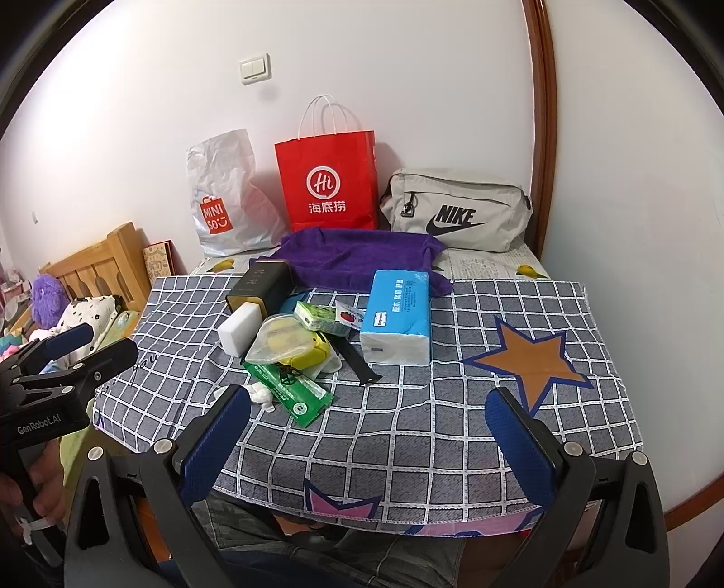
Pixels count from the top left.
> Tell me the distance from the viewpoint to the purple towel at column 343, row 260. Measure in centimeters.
60.5 centimeters
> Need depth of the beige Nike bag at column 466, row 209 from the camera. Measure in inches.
23.2 inches
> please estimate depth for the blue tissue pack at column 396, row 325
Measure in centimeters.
34.8 centimeters
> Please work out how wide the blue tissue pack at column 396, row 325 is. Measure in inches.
3.4 inches
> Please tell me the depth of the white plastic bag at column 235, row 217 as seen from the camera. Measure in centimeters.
60.3 centimeters
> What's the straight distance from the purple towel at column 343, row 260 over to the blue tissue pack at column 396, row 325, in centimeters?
30.0 centimeters
